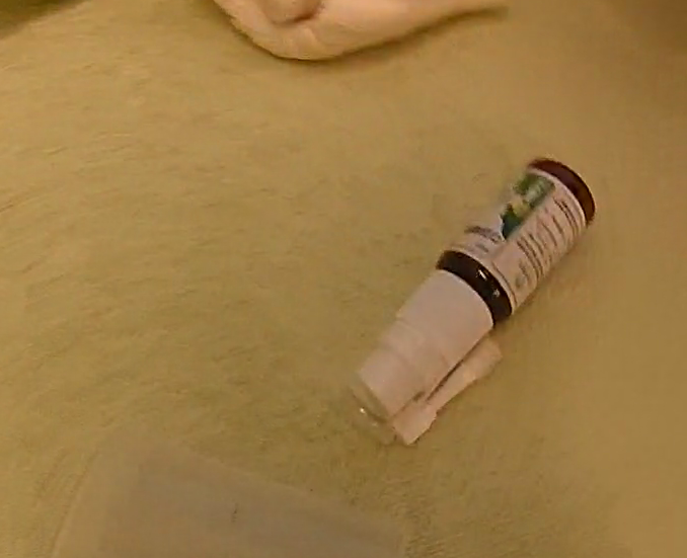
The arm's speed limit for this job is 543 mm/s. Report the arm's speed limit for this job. The arm's speed limit is 543 mm/s.
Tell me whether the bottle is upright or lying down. Lying on its side
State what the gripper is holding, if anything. No object can be seen being held.
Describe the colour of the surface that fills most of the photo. The surface is a yellowish tan colour.
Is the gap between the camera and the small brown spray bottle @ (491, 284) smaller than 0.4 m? Yes.
